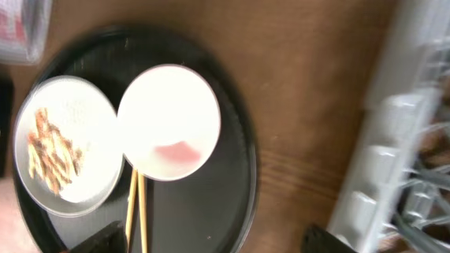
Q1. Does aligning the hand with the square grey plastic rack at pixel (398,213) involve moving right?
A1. Yes.

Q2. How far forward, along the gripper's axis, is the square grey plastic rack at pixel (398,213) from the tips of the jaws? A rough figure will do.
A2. Approx. 12 centimeters.

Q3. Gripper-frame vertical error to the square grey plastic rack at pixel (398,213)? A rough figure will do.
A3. 9 centimeters down.

